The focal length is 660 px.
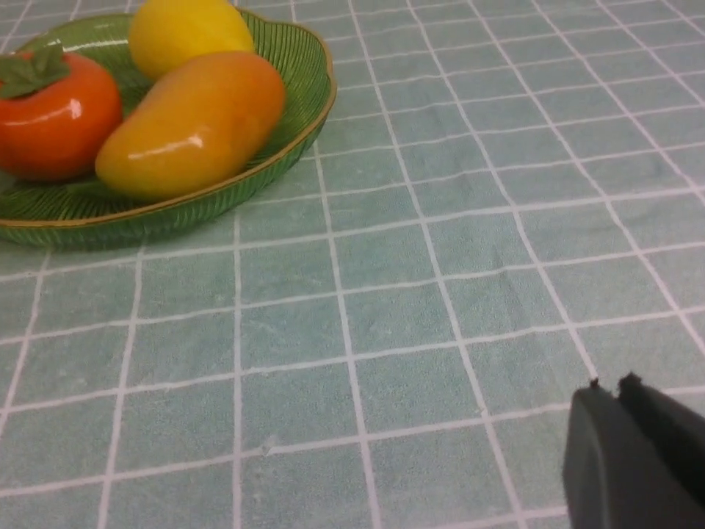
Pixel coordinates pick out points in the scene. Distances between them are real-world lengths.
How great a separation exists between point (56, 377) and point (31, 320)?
4.3 centimetres

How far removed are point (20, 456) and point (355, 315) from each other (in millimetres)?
145

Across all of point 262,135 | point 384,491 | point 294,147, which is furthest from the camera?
point 262,135

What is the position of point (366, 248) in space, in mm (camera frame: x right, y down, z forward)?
(7, -8, 332)

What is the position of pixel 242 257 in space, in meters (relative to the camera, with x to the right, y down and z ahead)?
(-0.055, -0.003, 0.335)

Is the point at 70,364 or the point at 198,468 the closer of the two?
the point at 198,468

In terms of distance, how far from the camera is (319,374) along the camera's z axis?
0.274 m

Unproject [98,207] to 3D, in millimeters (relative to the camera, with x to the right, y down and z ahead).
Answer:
(-143, -32, 376)

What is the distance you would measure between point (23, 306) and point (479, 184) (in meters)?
0.241

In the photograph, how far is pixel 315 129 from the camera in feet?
1.175

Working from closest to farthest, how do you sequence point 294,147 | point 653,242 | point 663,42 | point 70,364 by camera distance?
point 70,364, point 653,242, point 294,147, point 663,42

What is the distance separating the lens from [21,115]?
1.161ft

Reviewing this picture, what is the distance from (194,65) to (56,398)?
0.199 metres

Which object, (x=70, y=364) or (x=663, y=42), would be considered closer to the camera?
(x=70, y=364)

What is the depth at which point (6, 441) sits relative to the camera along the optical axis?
0.263m

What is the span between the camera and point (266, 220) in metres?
0.356

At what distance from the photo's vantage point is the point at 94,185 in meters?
0.392

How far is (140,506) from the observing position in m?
0.236

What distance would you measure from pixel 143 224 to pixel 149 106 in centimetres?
7.1

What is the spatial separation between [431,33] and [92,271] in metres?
0.319

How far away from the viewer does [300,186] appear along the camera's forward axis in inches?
14.87

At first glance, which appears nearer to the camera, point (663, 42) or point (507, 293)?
point (507, 293)

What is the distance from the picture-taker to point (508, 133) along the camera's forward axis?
402 mm
